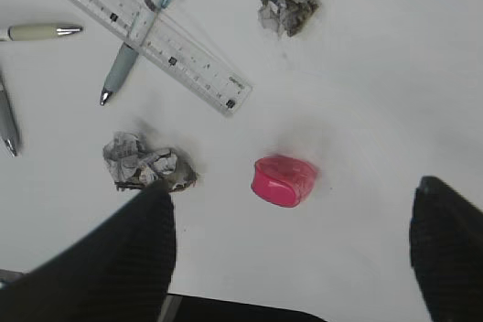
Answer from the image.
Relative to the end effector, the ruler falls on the left.
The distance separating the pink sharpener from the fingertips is 16cm.
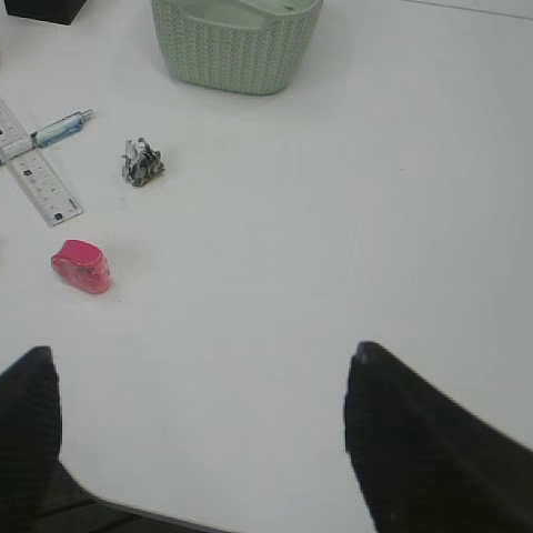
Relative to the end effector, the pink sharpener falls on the left.
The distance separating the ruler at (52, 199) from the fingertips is 34cm.
